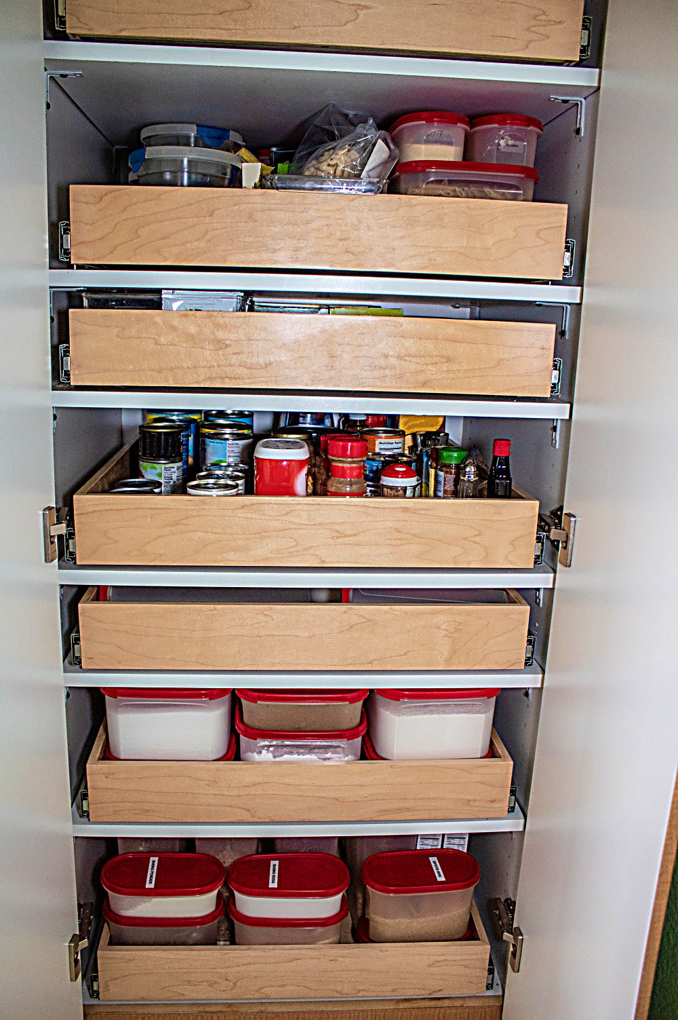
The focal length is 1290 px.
Measure the width of the spice jar at (347, 466) from the image.

0.04 m

How far does the red plastic lid at (466, 167) extend at its longest?

0.17 m

what length is the white plastic container at (465, 180)

0.18 m

